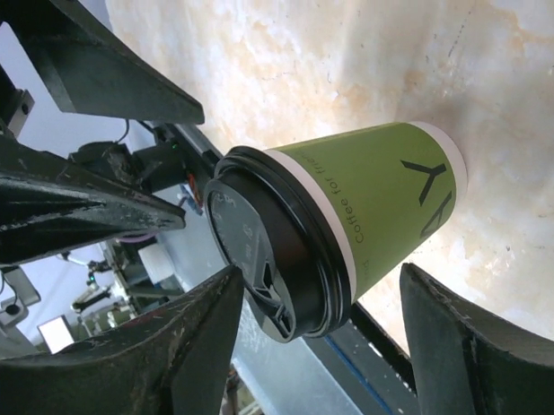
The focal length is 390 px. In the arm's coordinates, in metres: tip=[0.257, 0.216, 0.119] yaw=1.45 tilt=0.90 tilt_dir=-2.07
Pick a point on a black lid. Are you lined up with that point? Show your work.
Black lid: at (271, 230)
Where the gripper would land if lowered straight down: (321, 271)
Error right in the image ~ -0.013 m
Error up in the image ~ 0.017 m
Image right, in the arm's axes = (cos(yaw), sin(yaw)) = (cos(1.45), sin(1.45)) = (0.121, 0.993)
Image up, in the arm's axes = (-sin(yaw), cos(yaw)) = (-0.993, 0.121)
Move = error right * image right + error up * image up = -0.013 * (0.121, 0.993) + 0.017 * (-0.993, 0.121) = (-0.018, -0.011) m
New position = tip + move = (0.257, 0.216) + (-0.018, -0.011) = (0.239, 0.205) m
Distance to move = sqrt((-0.018)**2 + (-0.011)**2) = 0.021 m
Lined up (within 0.02 m)? 0.021 >= 0.02, so no
